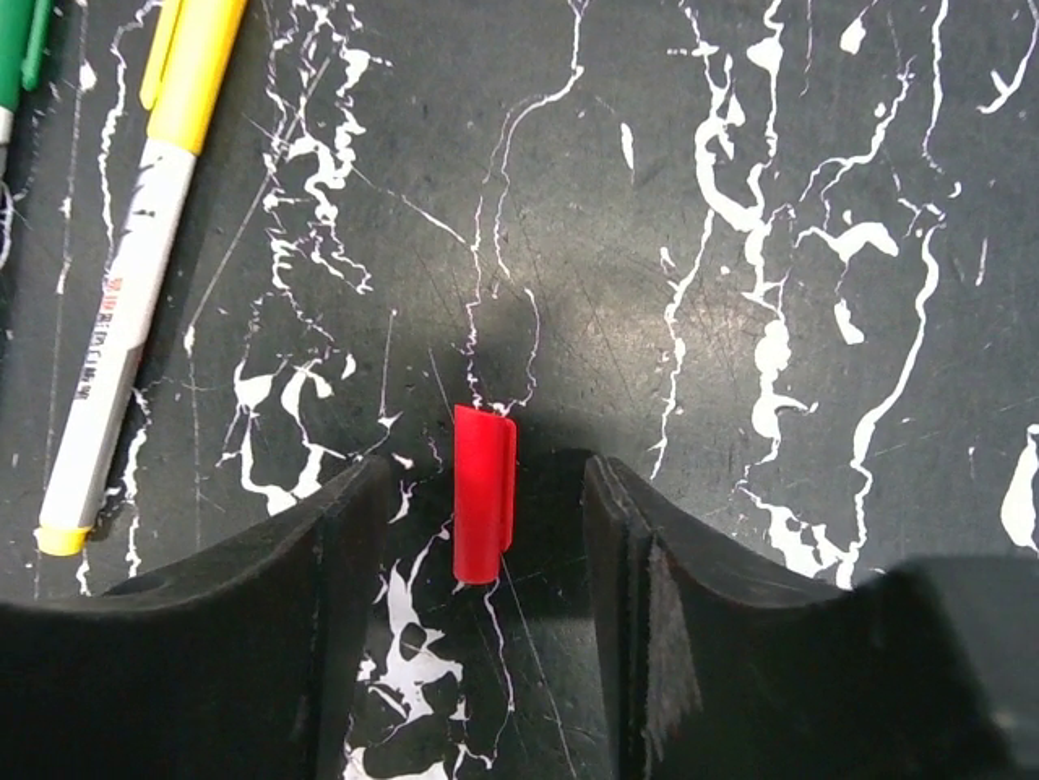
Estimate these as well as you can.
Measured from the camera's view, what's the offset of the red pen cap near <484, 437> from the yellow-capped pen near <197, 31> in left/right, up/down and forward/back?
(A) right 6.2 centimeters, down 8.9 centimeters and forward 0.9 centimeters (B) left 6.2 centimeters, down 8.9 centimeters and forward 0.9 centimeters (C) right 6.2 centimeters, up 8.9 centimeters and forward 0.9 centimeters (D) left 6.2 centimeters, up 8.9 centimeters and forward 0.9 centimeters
A
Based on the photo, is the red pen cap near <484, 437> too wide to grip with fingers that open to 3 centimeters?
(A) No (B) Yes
A
